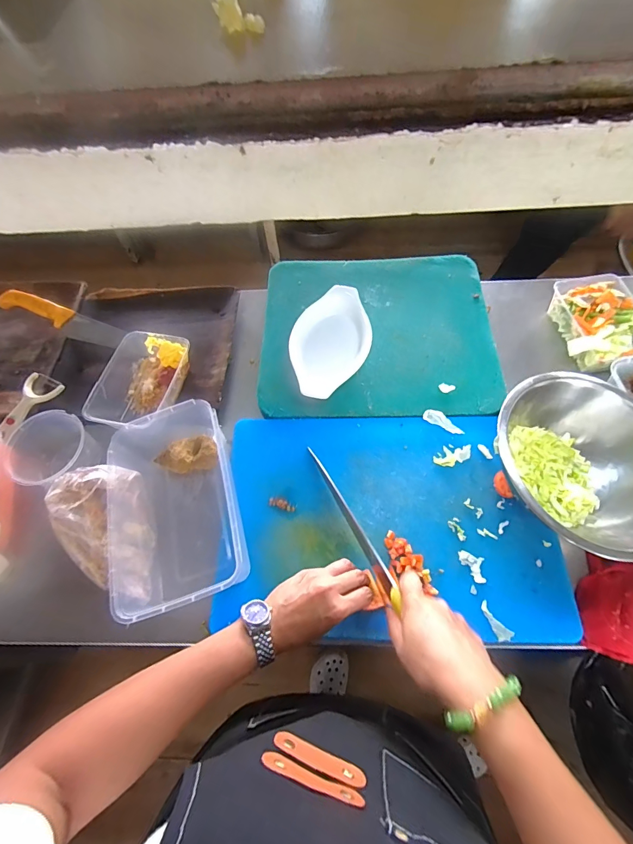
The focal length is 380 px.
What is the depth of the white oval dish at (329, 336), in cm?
64.3
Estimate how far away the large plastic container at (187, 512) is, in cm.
51.5
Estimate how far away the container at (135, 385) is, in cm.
62.2
